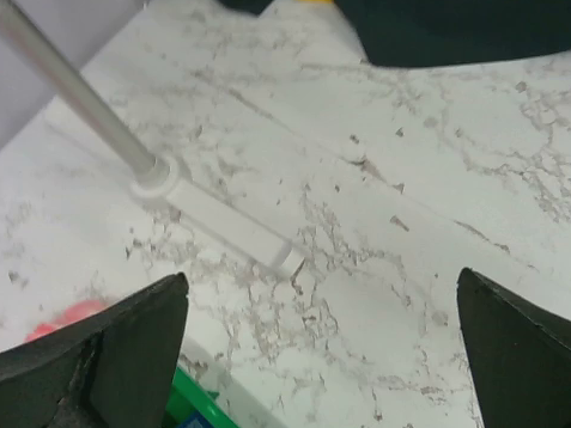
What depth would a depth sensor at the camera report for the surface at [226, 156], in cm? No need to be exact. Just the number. 51
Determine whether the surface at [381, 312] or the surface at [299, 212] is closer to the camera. surface at [381, 312]
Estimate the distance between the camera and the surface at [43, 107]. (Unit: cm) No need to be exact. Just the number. 62
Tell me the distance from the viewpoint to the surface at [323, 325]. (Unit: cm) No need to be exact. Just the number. 41
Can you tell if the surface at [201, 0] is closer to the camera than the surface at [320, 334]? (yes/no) No
